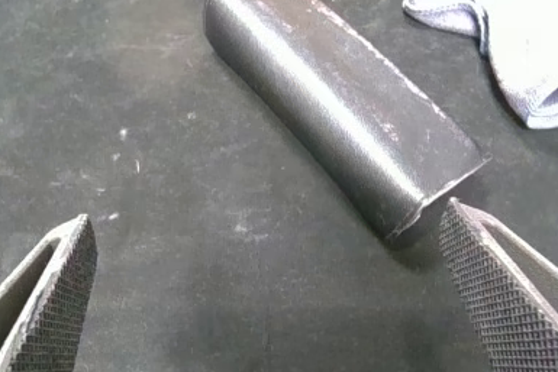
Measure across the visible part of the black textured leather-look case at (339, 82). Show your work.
True size ≈ 6.7 cm
Opposite edges: (291, 131), (374, 48)
Apparent size = √((374 - 291)² + (131 - 48)²) = 117 px
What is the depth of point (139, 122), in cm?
27.2
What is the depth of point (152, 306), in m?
0.214
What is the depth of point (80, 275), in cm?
11.0
